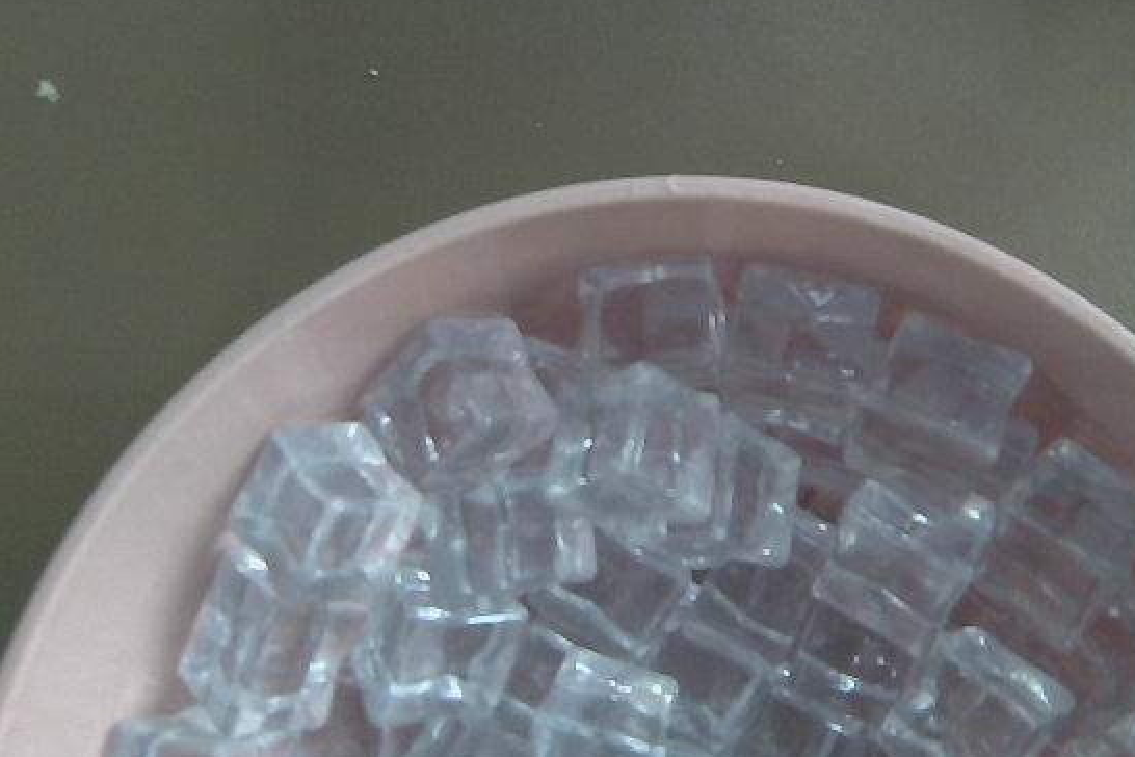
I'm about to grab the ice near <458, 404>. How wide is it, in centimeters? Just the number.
3.0
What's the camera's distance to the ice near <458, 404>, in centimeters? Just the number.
17.1
